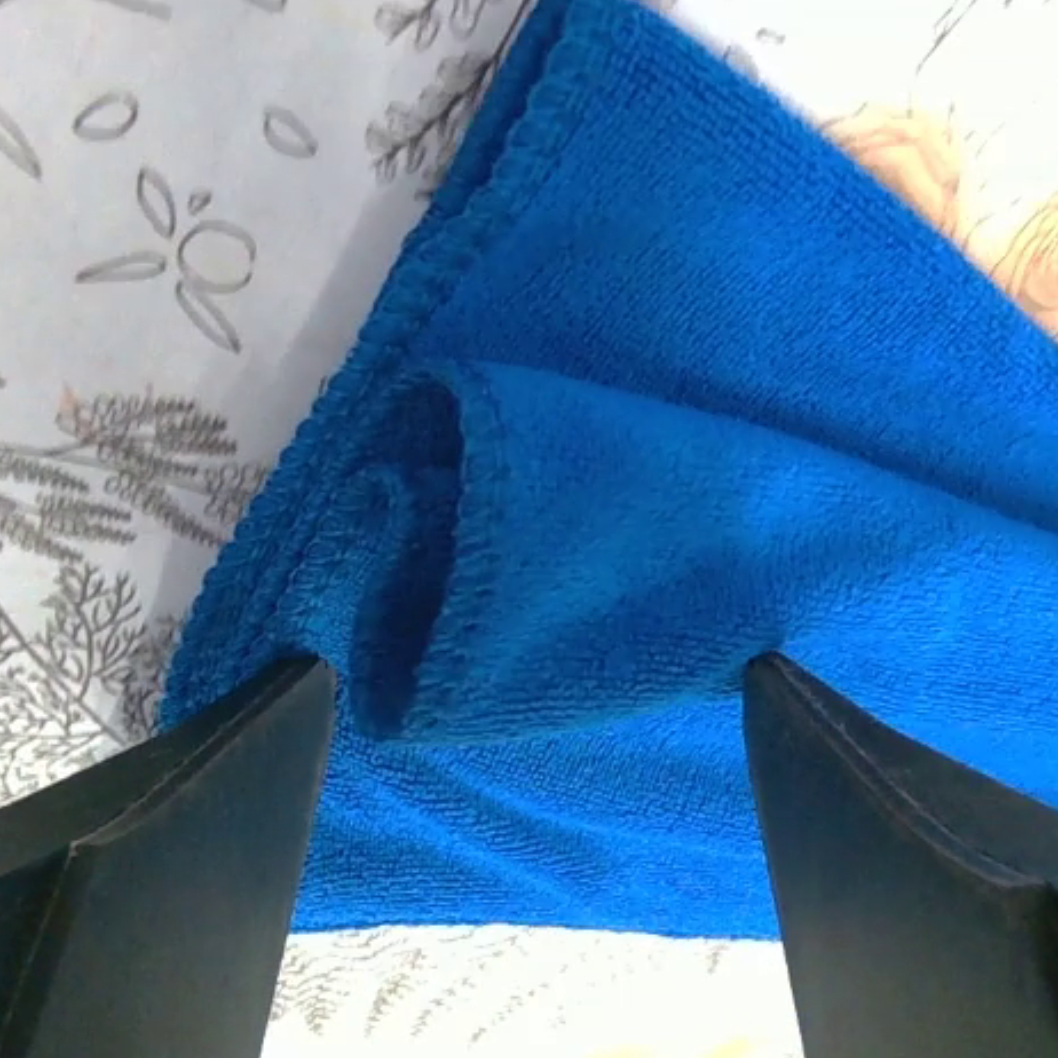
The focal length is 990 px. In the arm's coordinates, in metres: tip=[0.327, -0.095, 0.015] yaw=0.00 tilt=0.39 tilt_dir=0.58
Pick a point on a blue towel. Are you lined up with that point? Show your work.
Blue towel: pixel (699, 438)
Going straight down, the gripper lands at: (534, 670)
Offset right in the picture ~ 0.026 m
Offset up in the picture ~ 0.034 m
Picture right, in the arm's axes = (cos(yaw), sin(yaw)) = (cos(0.00), sin(0.00)) = (1.000, 0.000)
Picture up, in the arm's axes = (-sin(yaw), cos(yaw)) = (0.000, 1.000)
Move = offset right * picture right + offset up * picture up = 0.026 * (1.000, 0.000) + 0.034 * (0.000, 1.000) = (0.026, 0.034) m
New position = tip + move = (0.327, -0.095) + (0.026, 0.034) = (0.353, -0.061) m
Length of the move = sqrt(0.026**2 + 0.034**2) = 0.043 m
Lined up (within 0.02 m)? 0.043 >= 0.02, so no
